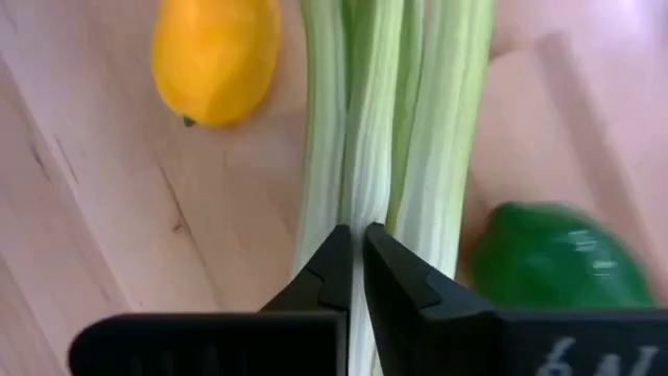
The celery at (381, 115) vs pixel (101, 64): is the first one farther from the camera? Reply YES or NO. NO
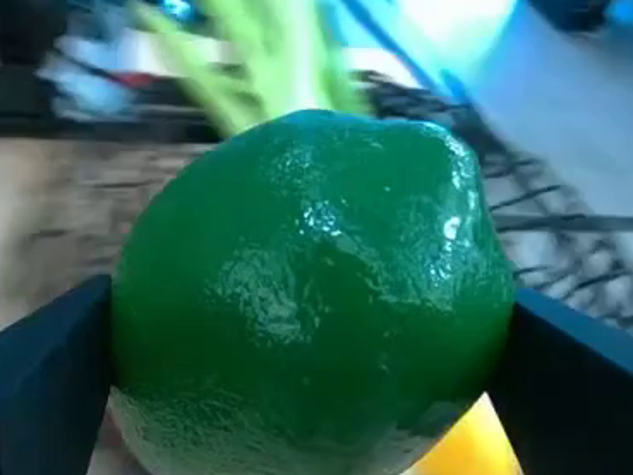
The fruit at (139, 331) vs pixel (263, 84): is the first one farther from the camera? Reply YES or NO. NO
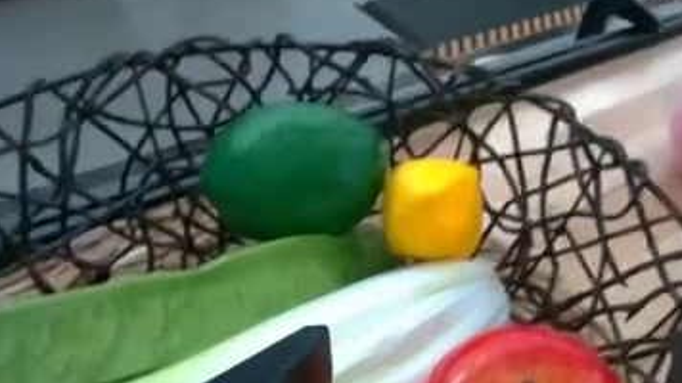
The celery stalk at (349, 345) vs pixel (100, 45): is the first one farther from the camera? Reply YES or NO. NO
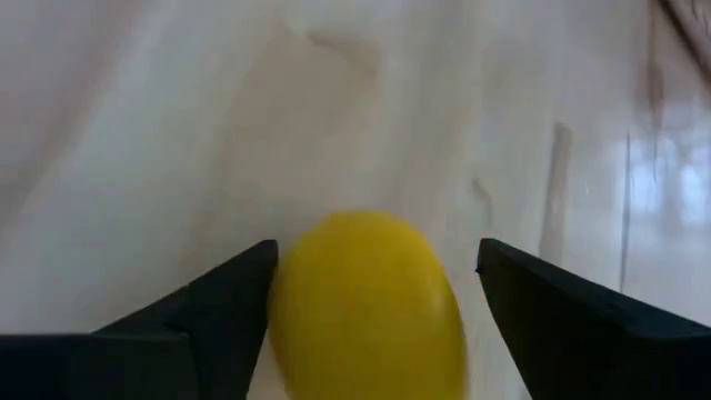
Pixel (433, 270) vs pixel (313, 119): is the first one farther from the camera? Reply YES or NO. NO
